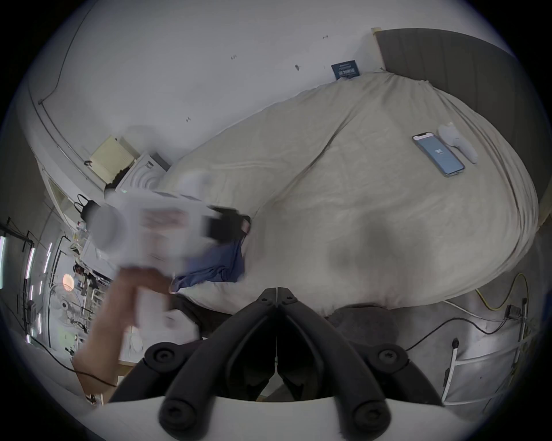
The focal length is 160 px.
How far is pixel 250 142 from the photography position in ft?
2.12

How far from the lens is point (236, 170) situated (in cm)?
56.2

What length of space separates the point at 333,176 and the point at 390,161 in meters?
0.14

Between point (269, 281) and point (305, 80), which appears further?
point (305, 80)

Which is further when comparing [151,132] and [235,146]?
[151,132]

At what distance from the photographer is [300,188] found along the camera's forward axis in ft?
1.21

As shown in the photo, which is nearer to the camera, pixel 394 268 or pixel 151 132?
pixel 394 268

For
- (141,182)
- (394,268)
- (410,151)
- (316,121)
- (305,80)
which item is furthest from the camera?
(141,182)

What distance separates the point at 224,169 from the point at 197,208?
51.2cm

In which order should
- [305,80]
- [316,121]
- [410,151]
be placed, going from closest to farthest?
[410,151]
[316,121]
[305,80]

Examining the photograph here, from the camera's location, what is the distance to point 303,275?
264 mm

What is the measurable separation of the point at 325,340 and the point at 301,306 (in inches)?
1.12

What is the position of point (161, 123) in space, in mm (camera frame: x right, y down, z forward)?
(-1091, -932, 1121)

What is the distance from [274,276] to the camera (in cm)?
29.0

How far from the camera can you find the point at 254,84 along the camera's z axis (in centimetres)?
90.1

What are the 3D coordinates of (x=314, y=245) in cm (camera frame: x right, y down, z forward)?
(6.7, 4.4, 28.2)

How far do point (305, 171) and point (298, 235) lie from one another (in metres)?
0.18

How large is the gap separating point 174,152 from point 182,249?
1.77 metres

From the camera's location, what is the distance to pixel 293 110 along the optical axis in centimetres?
66.1

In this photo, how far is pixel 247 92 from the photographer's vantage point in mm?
953

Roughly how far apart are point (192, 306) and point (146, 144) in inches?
73.21

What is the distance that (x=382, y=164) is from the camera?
293mm

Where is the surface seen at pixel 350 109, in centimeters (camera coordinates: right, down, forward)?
(25.7, -38.6, 44.3)
